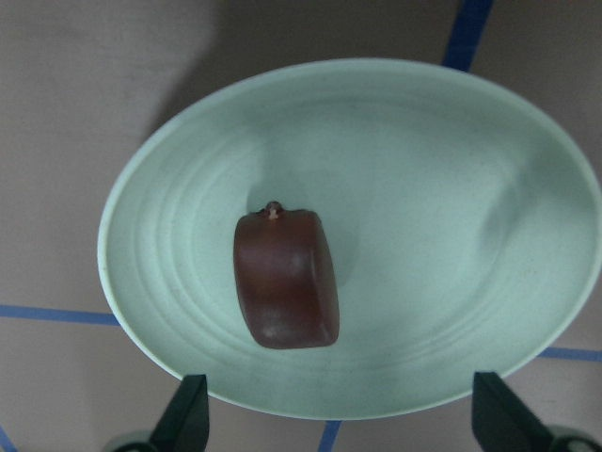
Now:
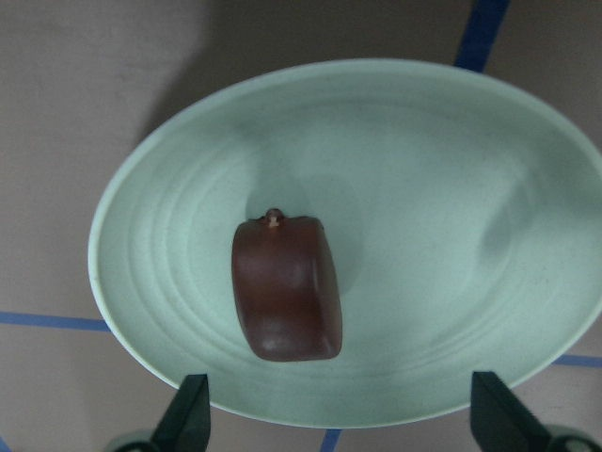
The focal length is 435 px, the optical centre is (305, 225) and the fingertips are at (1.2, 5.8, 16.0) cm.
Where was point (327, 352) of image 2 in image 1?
[324, 339]
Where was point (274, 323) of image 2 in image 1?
[274, 311]
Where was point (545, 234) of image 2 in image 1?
[531, 227]
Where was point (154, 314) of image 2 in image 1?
[159, 307]
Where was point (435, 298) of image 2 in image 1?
[428, 291]
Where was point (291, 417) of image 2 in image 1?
[291, 409]
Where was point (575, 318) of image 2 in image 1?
[561, 309]
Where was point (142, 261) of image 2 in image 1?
[148, 253]
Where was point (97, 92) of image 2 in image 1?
[107, 92]
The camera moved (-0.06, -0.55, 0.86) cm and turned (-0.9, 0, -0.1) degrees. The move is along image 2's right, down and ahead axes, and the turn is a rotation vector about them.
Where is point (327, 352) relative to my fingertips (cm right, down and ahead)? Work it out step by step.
Same point in image 1: (324, 339)
Lens distortion: small
Corrected for the turn = (324, 339) rotated by (0.9, 0, 0.1) degrees = (324, 332)
Disparity in y = 332 - 352 = -20 px
Pixels from centre = 332 - 225 = 107 px
Depth = (focal length * move down - pixels from centre * move ahead) / disparity = (435 * (-0.55) - 107 * 0.86) / (-20) = (-239.25 - 92.02) / (-20) = -331.27 / (-20) = 16.6 cm
Right of the camera = (x - centre x) * depth / focal length = (327 - 305) * 16.6 / 435 = 0.8 cm
Down from the camera = (y - centre y) * depth / focal length = (352 - 225) * 16.6 / 435 = 4.8 cm
Offset = (right, down, depth) - fingertips = (0.8, 4.8, 16.6) - (1.2, 5.8, 16.0) = (-0.4, -1.0, 0.6) cm
Between the fingers? maybe
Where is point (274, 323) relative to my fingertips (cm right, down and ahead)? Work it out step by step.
Same point in image 1: (274, 311)
Lens distortion: small
Corrected for the turn = (274, 311) rotated by (0.9, 0, 0.1) degrees = (274, 304)
Disparity in y = 304 - 323 = -19 px
Pixels from centre = 304 - 225 = 79 px
Depth = (focal length * move down - pixels from centre * move ahead) / disparity = (435 * (-0.55) - 79 * 0.86) / (-19) = (-239.25 - 67.94) / (-19) = -307.19 / (-19) = 16.2 cm
Right of the camera = (x - centre x) * depth / focal length = (274 - 305) * 16.2 / 435 = -1.2 cm
Down from the camera = (y - centre y) * depth / focal length = (323 - 225) * 16.2 / 435 = 3.6 cm
Offset = (right, down, depth) - fingertips = (-1.2, 3.6, 16.2) - (1.2, 5.8, 16.0) = (-2.4, -2.2, 0.2) cm
Between the fingers? no
